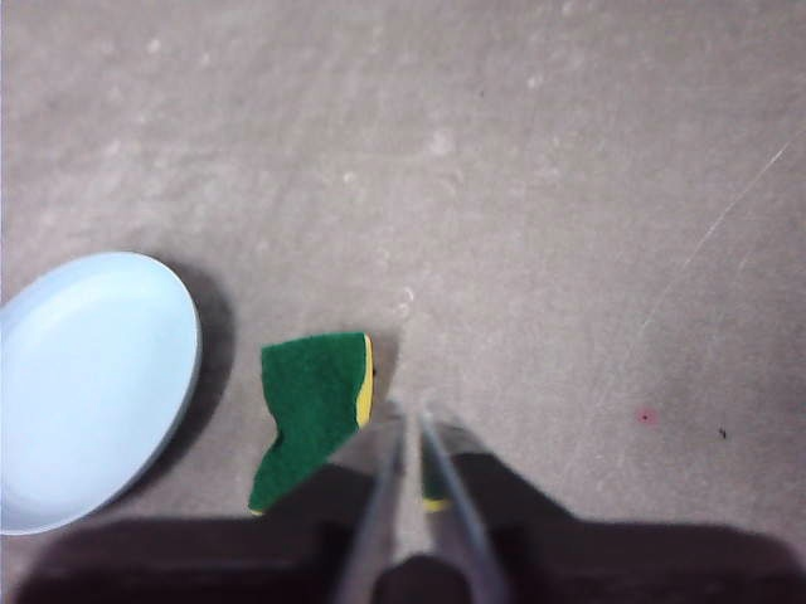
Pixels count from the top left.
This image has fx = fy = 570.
> From the jaws, how far left or right is the plate at (102, 339) in cm?
left: 22.8 centimetres
> Is the sponge at (317, 378) on the left or right of the gripper as seen in the photo?
left
> Distance of the sponge at (317, 378) from the lens in cm?
about 32.6 centimetres
